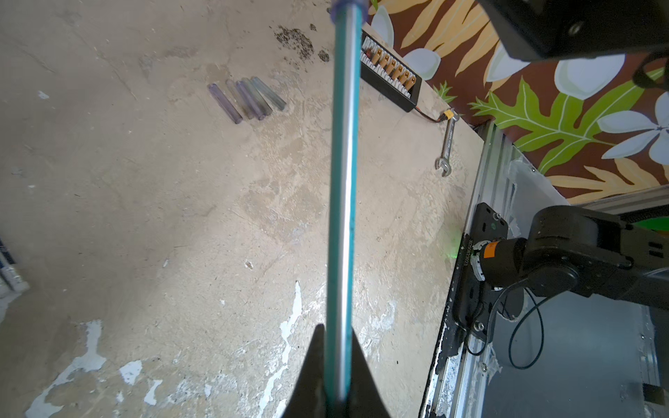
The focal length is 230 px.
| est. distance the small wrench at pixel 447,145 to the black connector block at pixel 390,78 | 0.149 m |
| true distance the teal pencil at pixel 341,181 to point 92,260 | 0.240 m |
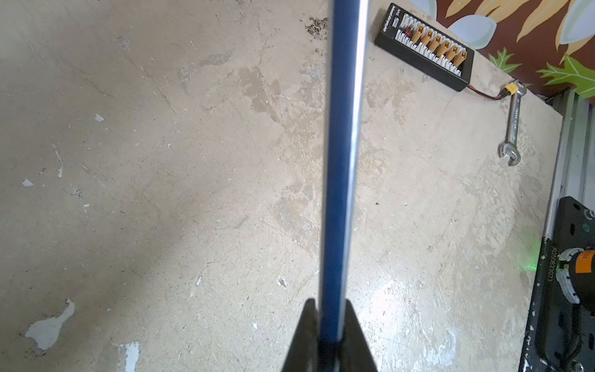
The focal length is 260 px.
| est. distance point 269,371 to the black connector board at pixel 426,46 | 0.400 m |
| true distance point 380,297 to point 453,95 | 0.277 m |
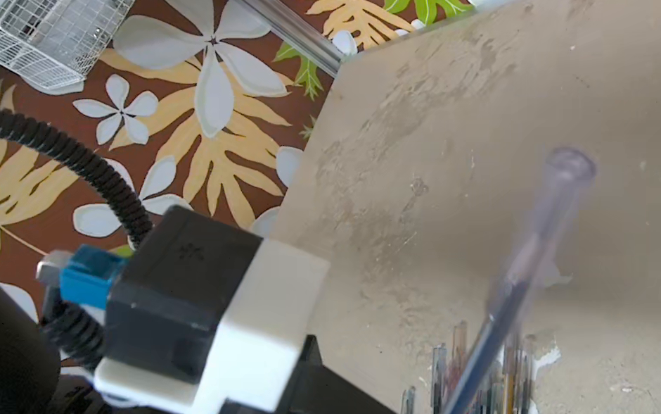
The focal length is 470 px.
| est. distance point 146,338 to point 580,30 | 0.468 m |
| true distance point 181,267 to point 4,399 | 0.090 m |
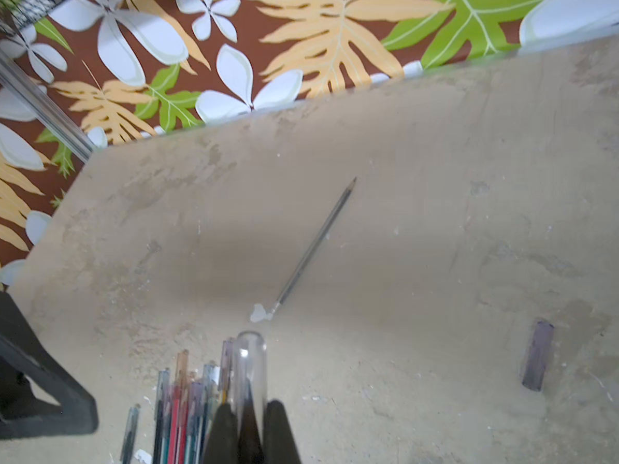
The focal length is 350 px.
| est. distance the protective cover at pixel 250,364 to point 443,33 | 0.516 m |
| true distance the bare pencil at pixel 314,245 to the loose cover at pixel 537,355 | 0.206 m |
